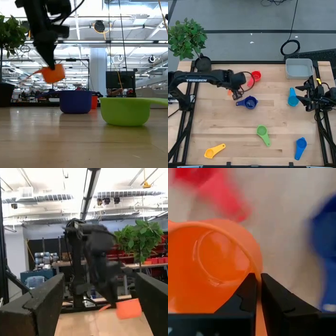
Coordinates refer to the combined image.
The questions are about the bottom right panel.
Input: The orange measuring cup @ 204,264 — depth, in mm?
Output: 142 millimeters
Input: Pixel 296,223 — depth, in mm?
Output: 227 millimeters
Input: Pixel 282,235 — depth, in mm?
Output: 230 millimeters
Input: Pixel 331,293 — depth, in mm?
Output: 216 millimeters
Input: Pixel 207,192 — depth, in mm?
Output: 247 millimeters
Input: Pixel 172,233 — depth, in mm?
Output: 110 millimeters
